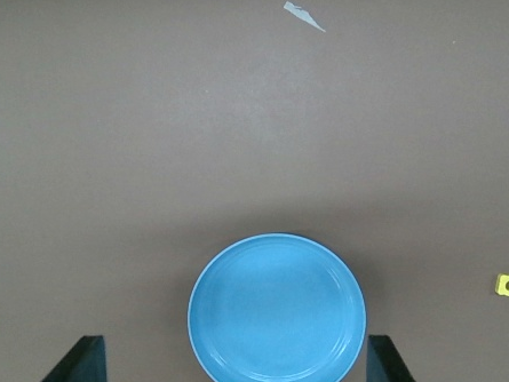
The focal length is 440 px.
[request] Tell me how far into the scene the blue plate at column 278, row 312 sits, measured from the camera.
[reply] 0.508 m
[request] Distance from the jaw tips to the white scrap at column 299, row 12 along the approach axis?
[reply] 0.344 m
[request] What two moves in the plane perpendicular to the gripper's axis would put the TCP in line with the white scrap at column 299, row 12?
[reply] 0.047 m right, then 0.216 m up
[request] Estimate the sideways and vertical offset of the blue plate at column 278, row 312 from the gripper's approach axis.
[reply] 0.025 m right, then 0.122 m down
